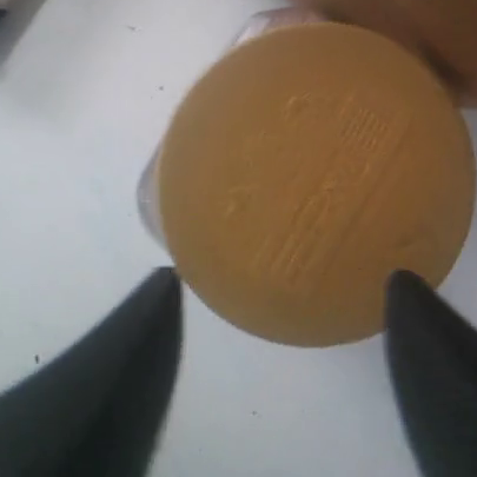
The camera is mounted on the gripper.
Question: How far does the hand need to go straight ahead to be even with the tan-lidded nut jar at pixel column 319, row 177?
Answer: Approximately 3.9 cm.

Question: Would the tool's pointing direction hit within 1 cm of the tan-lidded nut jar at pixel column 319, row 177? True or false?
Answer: False

